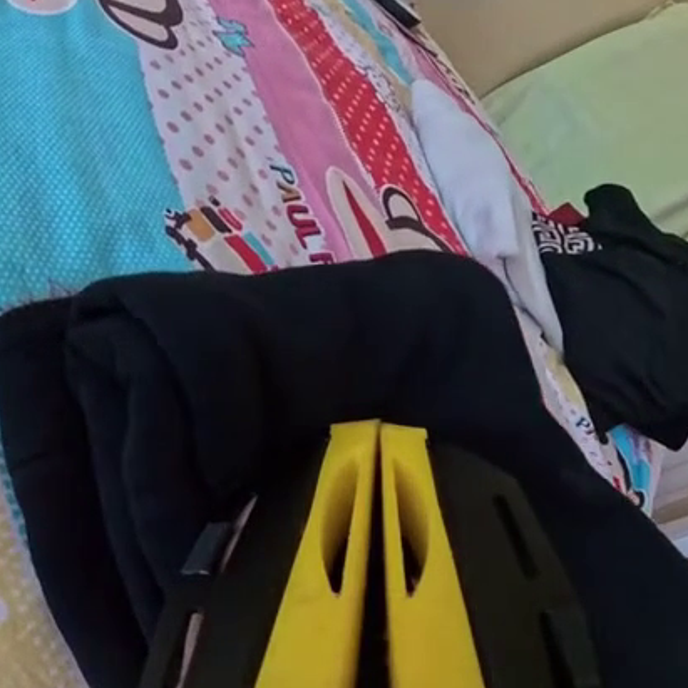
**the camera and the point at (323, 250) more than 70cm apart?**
no

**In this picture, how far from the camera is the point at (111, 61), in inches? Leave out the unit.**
10.6

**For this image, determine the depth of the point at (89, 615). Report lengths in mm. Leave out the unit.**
109

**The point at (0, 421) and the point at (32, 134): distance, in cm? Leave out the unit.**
15.5

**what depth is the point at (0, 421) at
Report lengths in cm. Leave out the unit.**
12.4

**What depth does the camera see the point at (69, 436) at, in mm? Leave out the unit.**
126

